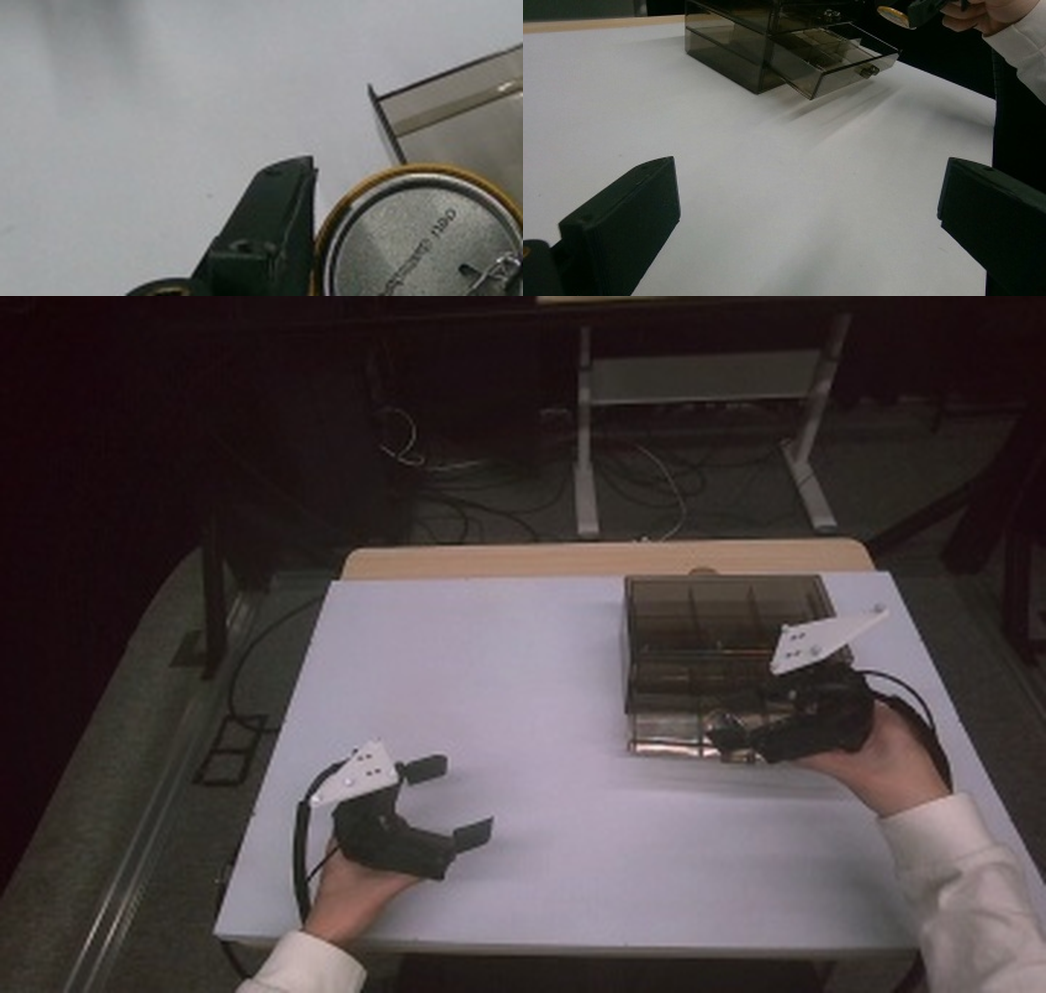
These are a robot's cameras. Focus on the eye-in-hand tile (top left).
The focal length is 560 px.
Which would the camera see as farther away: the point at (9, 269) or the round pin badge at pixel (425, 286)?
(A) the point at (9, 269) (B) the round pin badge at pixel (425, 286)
(A) the point at (9, 269)
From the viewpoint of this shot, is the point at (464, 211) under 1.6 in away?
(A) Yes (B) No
(B) No
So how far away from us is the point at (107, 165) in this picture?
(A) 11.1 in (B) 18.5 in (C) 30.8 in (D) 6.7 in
(A) 11.1 in
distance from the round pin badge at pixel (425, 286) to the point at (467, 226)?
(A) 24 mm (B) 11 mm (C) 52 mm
(B) 11 mm
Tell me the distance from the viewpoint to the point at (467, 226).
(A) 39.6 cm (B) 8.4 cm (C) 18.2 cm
(B) 8.4 cm
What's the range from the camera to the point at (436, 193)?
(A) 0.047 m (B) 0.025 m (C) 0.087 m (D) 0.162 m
(C) 0.087 m
